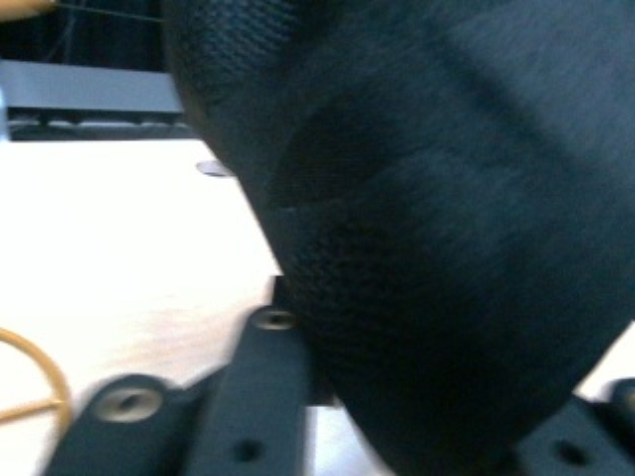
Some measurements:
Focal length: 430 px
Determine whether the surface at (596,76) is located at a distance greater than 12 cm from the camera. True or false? false
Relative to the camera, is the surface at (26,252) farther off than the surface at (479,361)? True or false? true
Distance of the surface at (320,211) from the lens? 6.9 cm
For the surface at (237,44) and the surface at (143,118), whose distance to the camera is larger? the surface at (143,118)
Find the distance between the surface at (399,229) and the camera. 6.2 cm
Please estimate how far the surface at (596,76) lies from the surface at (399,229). 3.4 cm
